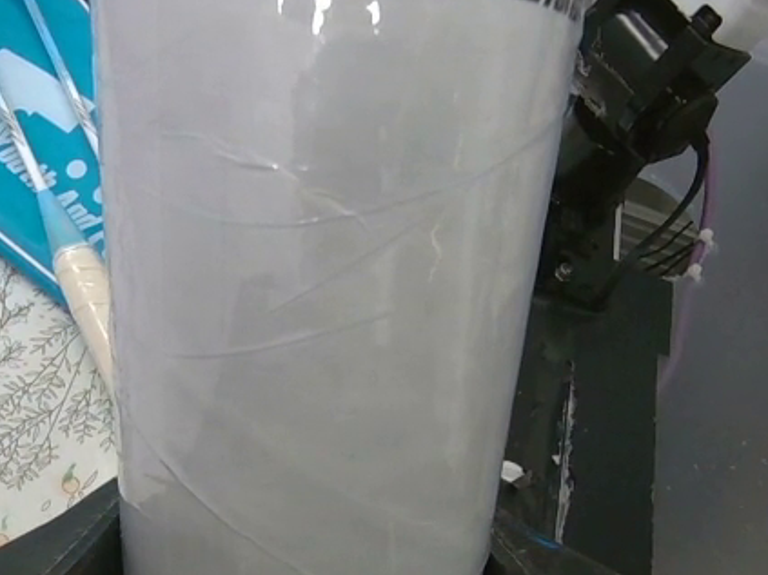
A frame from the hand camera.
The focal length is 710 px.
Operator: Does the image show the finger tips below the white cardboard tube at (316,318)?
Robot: yes
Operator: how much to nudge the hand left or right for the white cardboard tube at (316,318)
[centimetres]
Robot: 0.3 to the right
